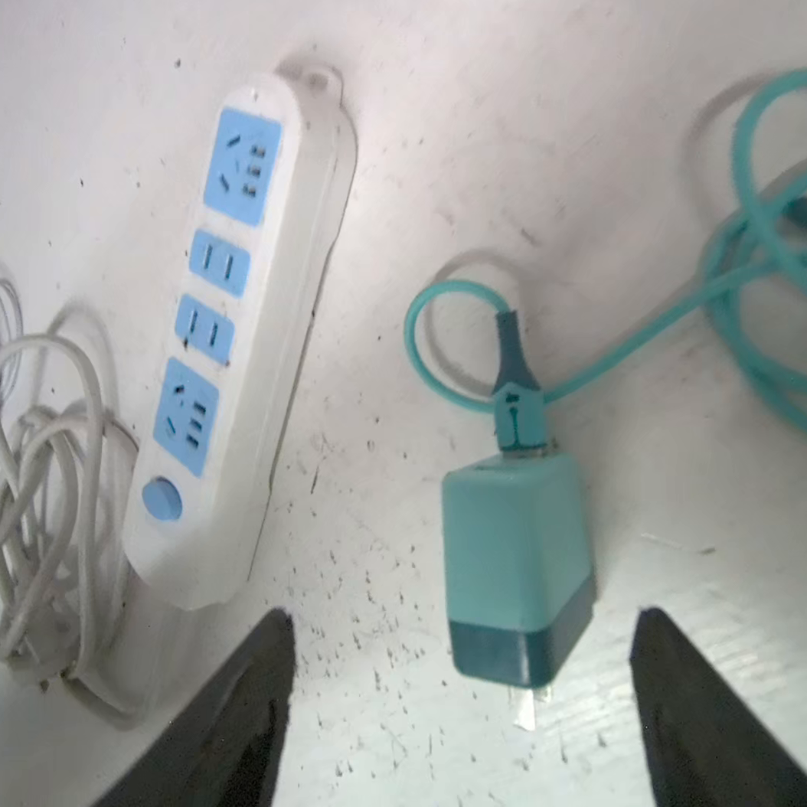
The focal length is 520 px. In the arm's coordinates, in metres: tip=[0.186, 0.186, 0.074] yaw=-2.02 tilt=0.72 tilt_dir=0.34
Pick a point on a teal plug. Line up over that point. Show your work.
Teal plug: pixel (517, 547)
Spot straight below the gripper: (523, 578)
Offset right in the image ≈ -0.002 m
Offset up in the image ≈ 0.006 m
Image right, in the arm's axes = (cos(yaw), sin(yaw)) = (cos(-2.02), sin(-2.02)) = (-0.434, -0.901)
Image up, in the arm's axes = (-sin(yaw), cos(yaw)) = (0.901, -0.434)
Move = offset right × image right + offset up × image up = -0.002 × (-0.434, -0.901) + 0.006 × (0.901, -0.434) = (0.006, -0.001) m
Goal = tip + move = (0.186, 0.186) + (0.006, -0.001) = (0.192, 0.185) m
Distance to move = √(0.006² + (-0.001)²) = 0.006 m
Lined up to begin with (within 0.02 m)? 0.006 < 0.02, so yes
